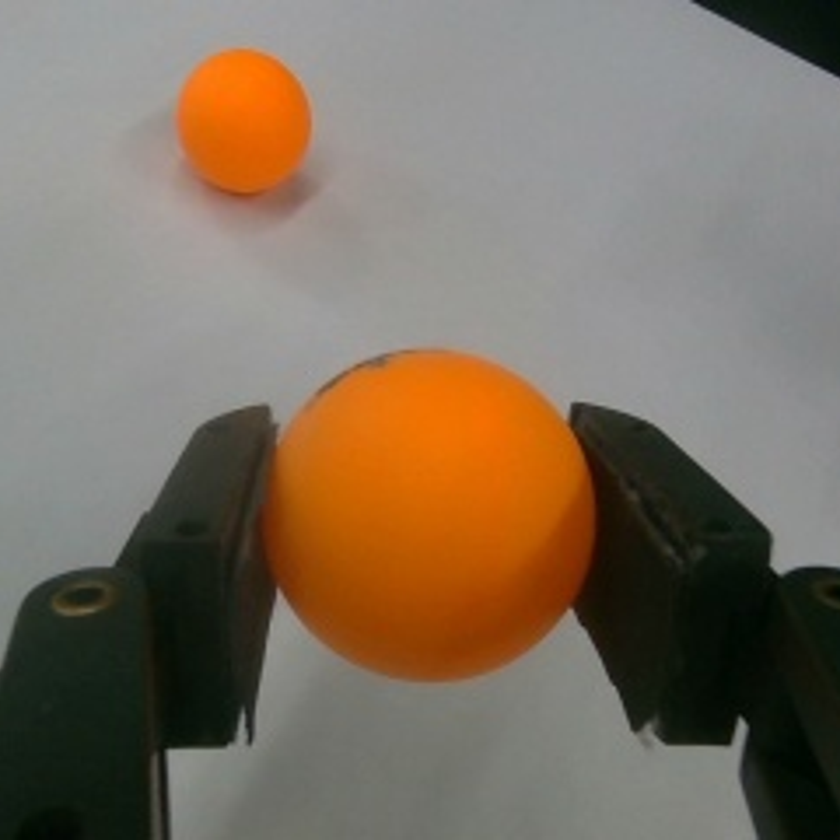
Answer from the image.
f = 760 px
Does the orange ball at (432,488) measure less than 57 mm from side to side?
Yes.
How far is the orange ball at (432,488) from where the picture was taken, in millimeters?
Approx. 66 mm.
